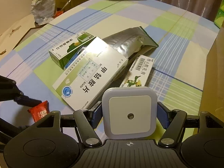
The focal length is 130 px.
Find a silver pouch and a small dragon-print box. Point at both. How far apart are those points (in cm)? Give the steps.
Silver pouch: at (128, 40), depth: about 26.4 cm
Small dragon-print box: at (138, 71), depth: about 24.2 cm
Difference in the image plane: about 6.7 cm
Depth difference = 26.4 - 24.2 = 2.2 cm
Straight-line distance = sqrt(difference in the image plane^2 + depth difference^2) = sqrt(6.7^2 + 2.2^2) = 7.1 cm
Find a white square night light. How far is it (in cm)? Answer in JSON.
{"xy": [130, 113], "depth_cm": 11.4}
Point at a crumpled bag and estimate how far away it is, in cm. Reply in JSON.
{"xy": [42, 6], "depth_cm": 84.3}
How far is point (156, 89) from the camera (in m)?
0.249
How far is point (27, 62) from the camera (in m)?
0.274
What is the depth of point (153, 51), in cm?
32.1
